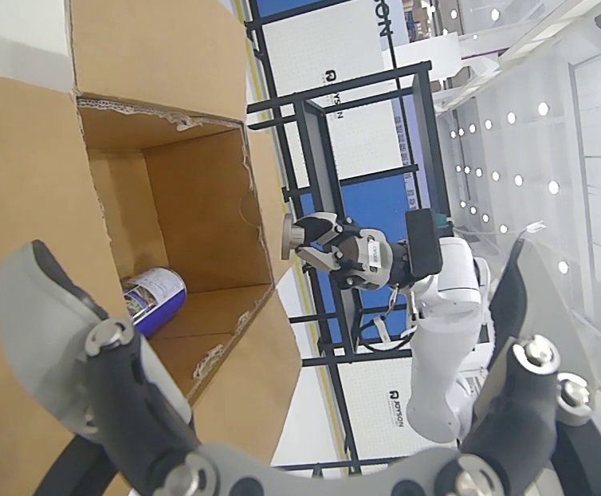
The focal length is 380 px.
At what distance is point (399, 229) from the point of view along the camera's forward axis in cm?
324.0

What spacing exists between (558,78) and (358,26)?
3046mm

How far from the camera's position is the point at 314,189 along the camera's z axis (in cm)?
106.8

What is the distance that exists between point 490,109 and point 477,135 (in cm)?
42.9

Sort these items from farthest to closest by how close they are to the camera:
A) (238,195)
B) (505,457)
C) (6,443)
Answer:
(238,195)
(6,443)
(505,457)

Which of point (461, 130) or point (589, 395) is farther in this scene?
point (461, 130)

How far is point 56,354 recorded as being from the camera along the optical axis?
0.088m

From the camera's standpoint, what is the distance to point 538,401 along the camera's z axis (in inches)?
2.78

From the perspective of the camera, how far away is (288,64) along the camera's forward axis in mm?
3076

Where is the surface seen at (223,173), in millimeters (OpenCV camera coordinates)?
(-105, -102, 528)

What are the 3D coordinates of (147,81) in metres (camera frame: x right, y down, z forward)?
(-0.117, -0.126, 0.289)

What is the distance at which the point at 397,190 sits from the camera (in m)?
3.164

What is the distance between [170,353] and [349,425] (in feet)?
11.774

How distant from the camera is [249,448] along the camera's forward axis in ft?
1.173

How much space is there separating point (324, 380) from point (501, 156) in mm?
4469

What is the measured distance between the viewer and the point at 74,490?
0.274 ft

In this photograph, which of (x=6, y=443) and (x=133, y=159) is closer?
(x=6, y=443)

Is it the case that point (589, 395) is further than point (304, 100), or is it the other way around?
point (304, 100)

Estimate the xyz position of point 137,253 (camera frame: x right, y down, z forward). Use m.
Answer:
(-0.211, 0.007, 0.509)

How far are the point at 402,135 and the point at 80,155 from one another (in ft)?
10.224

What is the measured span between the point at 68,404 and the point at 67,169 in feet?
0.538

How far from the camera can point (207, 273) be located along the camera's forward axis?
1.844 feet

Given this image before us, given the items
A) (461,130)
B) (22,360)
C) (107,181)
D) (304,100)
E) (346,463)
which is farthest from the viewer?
(461,130)
